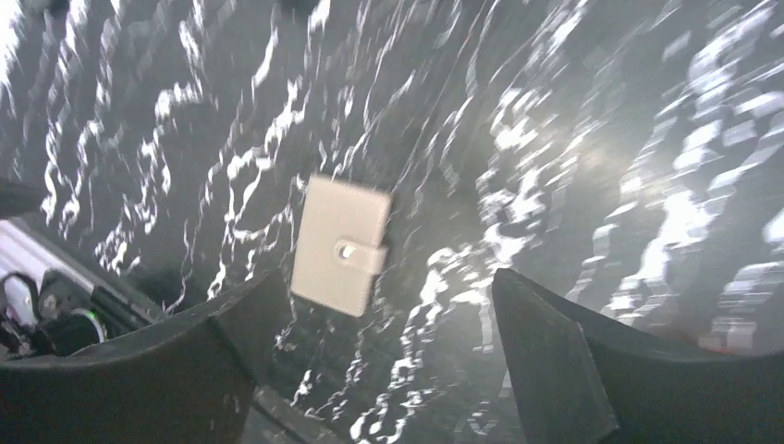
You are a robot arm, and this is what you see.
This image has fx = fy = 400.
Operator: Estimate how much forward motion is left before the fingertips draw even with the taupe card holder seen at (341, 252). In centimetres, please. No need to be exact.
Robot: Roughly 12 centimetres
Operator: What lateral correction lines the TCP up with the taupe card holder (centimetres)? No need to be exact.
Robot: Left: 4 centimetres
